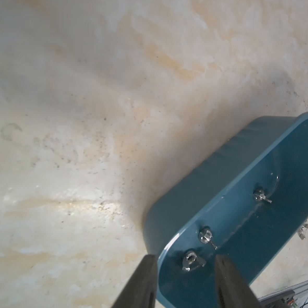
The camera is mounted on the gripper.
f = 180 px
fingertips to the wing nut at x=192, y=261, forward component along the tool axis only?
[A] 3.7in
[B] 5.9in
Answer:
A
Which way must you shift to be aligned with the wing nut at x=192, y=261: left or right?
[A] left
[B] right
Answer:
B
